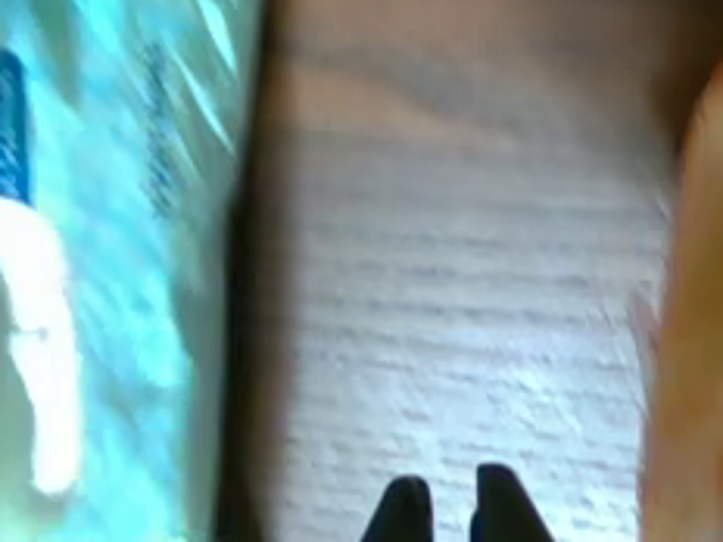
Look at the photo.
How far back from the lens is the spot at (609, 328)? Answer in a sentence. That's 14.1 cm.
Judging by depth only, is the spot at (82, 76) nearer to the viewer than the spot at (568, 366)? Yes.
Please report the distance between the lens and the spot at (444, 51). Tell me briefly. About 13.7 cm.
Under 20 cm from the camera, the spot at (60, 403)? Yes.
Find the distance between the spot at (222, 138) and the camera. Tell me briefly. Depth: 13.5 cm.
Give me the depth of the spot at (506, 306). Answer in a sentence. It's about 14.5 cm away.
